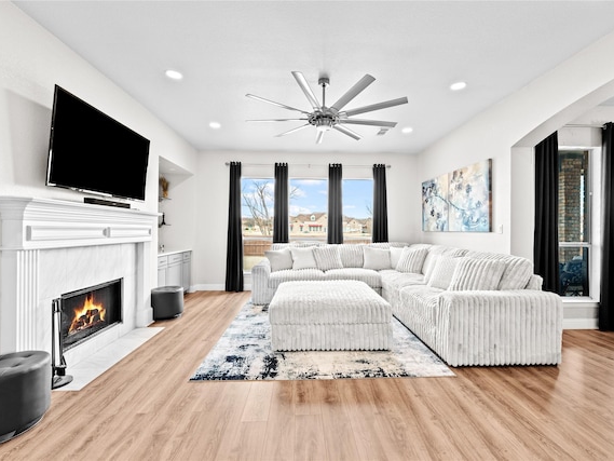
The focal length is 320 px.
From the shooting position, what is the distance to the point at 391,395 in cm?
219

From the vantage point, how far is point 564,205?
3892 millimetres

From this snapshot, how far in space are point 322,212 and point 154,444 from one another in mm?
4937

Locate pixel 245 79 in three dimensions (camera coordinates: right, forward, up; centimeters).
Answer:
(-61, 317, 149)

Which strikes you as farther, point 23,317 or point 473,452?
point 23,317

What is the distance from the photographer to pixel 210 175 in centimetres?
611

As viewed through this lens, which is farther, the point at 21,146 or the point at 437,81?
the point at 437,81

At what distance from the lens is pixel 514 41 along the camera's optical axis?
2478 mm

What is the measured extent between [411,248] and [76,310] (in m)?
4.53

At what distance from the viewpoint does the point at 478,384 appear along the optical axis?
2.34m

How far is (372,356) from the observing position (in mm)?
2835

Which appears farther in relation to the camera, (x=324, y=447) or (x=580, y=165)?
(x=580, y=165)

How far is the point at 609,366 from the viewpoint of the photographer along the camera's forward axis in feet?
8.66

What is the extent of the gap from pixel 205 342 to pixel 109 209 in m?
1.59

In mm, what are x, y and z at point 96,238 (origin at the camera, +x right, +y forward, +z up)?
(-1899, 2922, -68)

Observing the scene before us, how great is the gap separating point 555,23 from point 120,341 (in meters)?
4.68

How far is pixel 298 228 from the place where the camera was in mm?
6325

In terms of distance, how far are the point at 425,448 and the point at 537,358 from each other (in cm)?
165

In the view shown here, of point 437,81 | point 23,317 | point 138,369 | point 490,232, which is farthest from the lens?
point 490,232

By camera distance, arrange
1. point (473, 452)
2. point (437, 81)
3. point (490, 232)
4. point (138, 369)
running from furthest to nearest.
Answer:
point (490, 232), point (437, 81), point (138, 369), point (473, 452)

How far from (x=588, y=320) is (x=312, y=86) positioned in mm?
4140

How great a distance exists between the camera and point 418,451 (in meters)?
1.64

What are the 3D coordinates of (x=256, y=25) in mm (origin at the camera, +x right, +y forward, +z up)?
(-366, 2326, 1489)
